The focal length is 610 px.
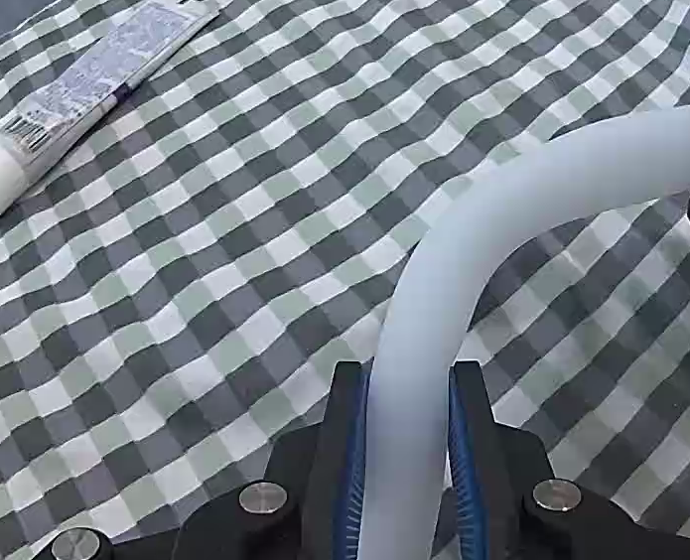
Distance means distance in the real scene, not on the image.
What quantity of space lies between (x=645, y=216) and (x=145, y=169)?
0.156 meters

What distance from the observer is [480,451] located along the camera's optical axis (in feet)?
0.302

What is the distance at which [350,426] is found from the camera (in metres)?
0.101

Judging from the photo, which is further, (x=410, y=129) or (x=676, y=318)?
(x=410, y=129)

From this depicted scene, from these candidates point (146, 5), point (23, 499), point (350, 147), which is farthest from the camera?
point (146, 5)

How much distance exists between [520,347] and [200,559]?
0.104 m

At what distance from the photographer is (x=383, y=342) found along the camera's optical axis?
0.118 meters

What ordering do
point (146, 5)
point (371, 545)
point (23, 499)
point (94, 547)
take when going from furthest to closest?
point (146, 5)
point (23, 499)
point (371, 545)
point (94, 547)

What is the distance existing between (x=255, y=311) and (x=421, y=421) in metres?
0.064

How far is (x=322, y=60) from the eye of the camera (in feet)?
0.678

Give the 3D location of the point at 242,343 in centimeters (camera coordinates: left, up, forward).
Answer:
(2.7, -1.6, 15.7)

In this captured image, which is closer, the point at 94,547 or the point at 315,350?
the point at 94,547

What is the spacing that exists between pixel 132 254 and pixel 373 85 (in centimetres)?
9.6

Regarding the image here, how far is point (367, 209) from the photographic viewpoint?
0.576ft

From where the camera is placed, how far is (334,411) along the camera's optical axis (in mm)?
105

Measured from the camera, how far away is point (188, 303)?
16.4cm

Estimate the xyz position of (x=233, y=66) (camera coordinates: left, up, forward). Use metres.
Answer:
(0.041, 0.076, 0.209)

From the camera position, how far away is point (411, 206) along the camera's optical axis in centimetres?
17.5

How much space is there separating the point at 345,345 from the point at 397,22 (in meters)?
0.126

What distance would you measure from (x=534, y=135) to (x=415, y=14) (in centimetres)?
7.1

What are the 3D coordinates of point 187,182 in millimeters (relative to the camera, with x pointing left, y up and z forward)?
(50, 30, 185)

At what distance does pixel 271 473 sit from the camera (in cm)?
9.3

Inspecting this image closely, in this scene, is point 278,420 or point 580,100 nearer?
point 278,420
